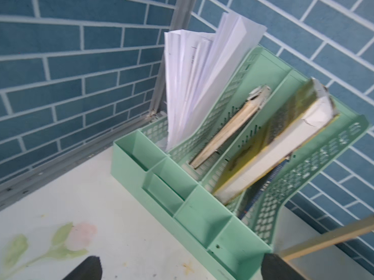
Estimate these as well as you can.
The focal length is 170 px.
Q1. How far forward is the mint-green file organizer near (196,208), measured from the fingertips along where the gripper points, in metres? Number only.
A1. 0.208

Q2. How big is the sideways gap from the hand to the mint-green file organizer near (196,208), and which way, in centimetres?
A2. right: 3.1

